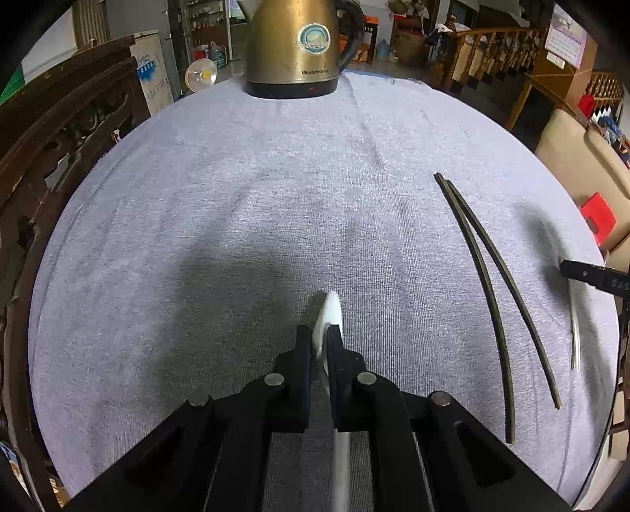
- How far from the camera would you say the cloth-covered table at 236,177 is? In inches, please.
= 7.8
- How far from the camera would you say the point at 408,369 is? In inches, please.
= 5.0
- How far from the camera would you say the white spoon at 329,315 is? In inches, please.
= 5.1
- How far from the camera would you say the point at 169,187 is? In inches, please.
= 7.6
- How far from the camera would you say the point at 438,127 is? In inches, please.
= 11.2
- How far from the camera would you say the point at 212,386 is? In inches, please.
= 4.6
